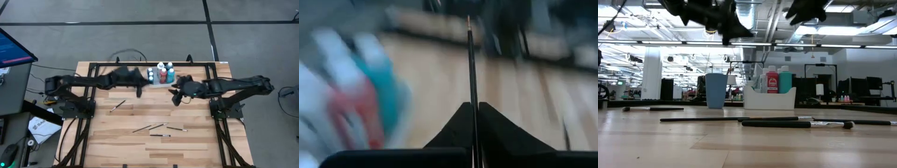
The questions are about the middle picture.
| the spot at pixel (524, 51) distance from viewpoint | 57 centimetres. |
| camera range to the spot at pixel (586, 74) | 54 centimetres. |
| camera range to the spot at pixel (506, 37) | 54 centimetres. |
| farther target (the spot at pixel (493, 148), the spot at pixel (439, 48)) | The spot at pixel (439, 48). |
| the spot at pixel (572, 82) z distance from camera | 50 centimetres. |
| direct distance the spot at pixel (506, 37)–the spot at pixel (493, 148) | 52 centimetres. |
| direct distance the spot at pixel (586, 74)–the spot at pixel (524, 51) | 19 centimetres. |
| the spot at pixel (532, 155) depth (from camera) | 5 centimetres. |
